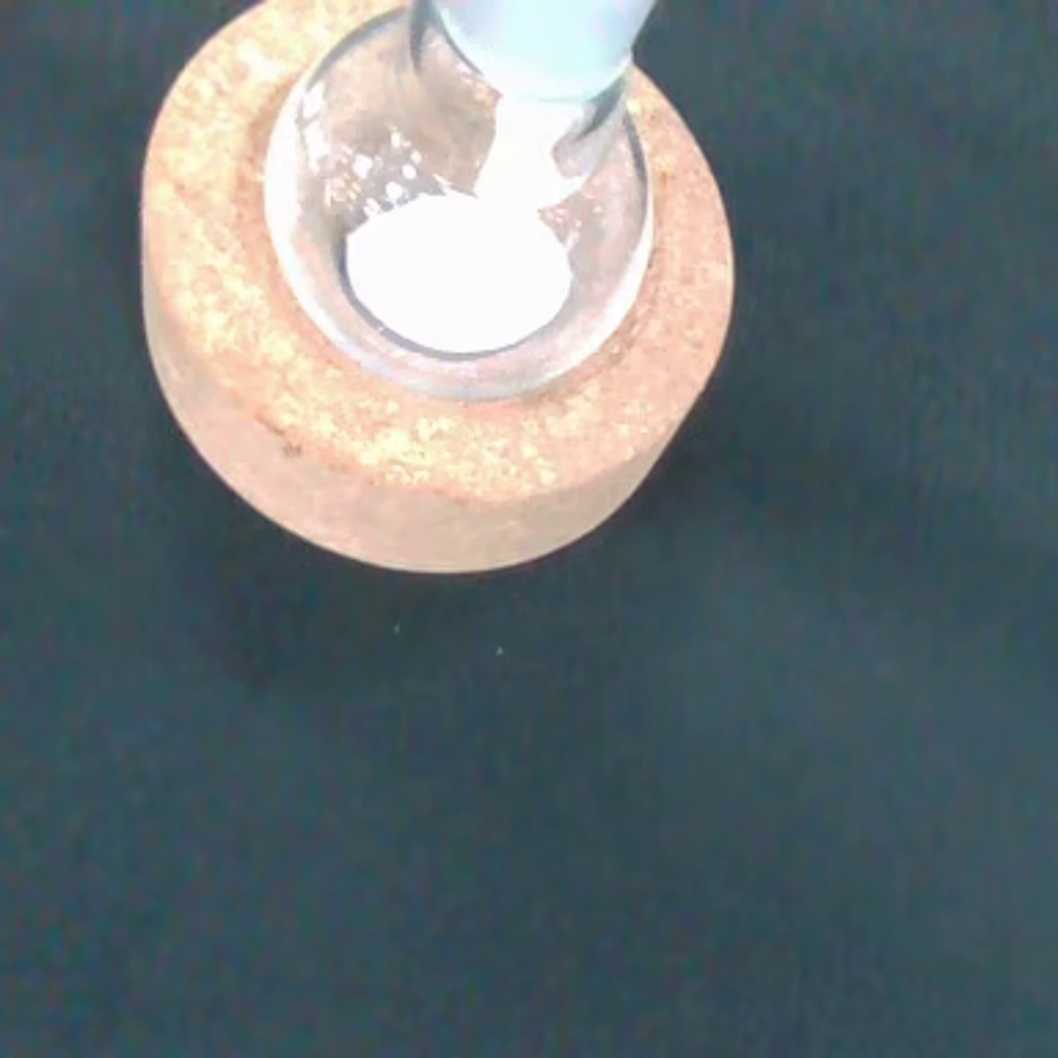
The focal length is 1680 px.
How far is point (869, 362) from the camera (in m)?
0.278
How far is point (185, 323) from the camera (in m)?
0.210
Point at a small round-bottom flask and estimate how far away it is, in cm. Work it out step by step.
Pixel: (458, 205)
Edge pixels: (265, 199), (648, 199)
Size in the image = 648 − 265 = 383 px
Physical size ≈ 4.9 cm
Depth = focal length × physical size / size in the image = 1680 × 4.9 / 383 = 21.5 cm
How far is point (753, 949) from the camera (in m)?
0.243
